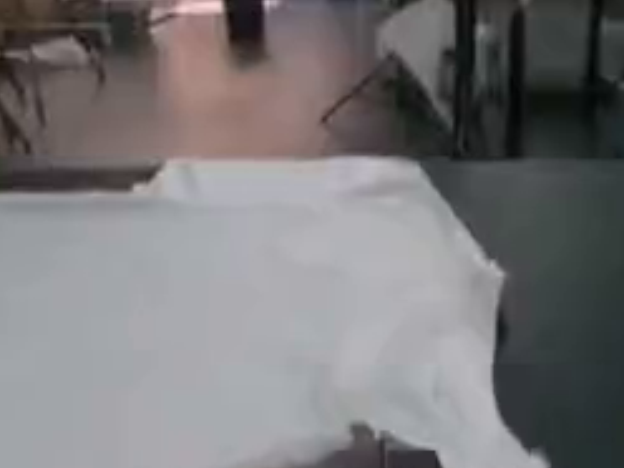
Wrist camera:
The camera depth at the shirt located at column 36, row 340 is 0.4 m.
The camera's distance to the spot at column 28, row 401 comes out to 0.4 m.
The camera is separated from the spot at column 411, row 411 by 0.3 m.
Of the spot at column 247, row 23 and the spot at column 353, row 250, the camera is farther from the spot at column 247, row 23.
From where the picture was taken, the spot at column 423, row 46 is about 3.4 m away.
